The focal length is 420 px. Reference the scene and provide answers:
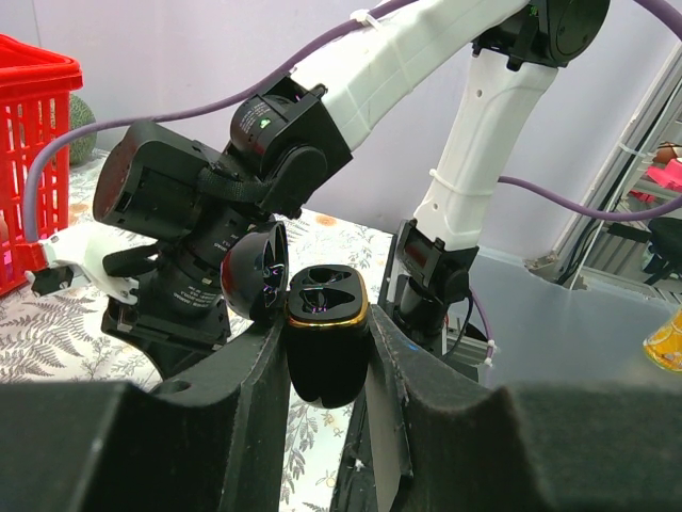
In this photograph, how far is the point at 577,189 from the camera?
0.707 metres

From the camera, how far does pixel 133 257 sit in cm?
29.7

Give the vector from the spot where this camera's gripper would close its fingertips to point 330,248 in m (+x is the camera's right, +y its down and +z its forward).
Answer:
(-0.001, -0.037, 0.537)

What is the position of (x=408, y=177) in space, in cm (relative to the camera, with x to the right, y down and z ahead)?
(13.8, -14.9, 75.8)

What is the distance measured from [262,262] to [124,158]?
0.182m

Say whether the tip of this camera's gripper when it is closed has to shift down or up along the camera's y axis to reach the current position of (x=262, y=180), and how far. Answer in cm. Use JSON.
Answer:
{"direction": "up", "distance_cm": 7.2}

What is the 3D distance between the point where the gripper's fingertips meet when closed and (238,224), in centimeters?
16.0

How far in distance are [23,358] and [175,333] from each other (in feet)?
0.640

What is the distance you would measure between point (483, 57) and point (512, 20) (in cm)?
4.1

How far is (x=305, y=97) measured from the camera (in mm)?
278

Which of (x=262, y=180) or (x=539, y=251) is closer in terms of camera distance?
(x=262, y=180)

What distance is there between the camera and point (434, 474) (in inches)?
1.97

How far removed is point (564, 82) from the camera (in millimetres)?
633

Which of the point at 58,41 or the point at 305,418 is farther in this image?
the point at 58,41

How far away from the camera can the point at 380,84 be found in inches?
11.66

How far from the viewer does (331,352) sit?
121 millimetres

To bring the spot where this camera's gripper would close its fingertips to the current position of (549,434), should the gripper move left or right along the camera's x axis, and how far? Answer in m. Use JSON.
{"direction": "right", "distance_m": 0.018}

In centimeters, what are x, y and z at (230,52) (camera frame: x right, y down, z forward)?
(-17.4, -35.4, 71.0)

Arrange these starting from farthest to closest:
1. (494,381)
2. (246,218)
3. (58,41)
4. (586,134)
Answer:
(58,41), (586,134), (494,381), (246,218)

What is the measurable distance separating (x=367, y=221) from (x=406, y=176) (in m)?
0.118

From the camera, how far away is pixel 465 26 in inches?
12.00

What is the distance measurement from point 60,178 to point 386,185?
0.513 m

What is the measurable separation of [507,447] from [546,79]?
41.5 cm

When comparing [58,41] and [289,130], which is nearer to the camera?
[289,130]

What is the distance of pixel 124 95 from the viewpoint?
2.598 feet

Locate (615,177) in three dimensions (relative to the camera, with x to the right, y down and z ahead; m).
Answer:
(0.449, -0.131, 0.656)

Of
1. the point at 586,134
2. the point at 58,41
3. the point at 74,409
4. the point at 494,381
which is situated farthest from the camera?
the point at 58,41
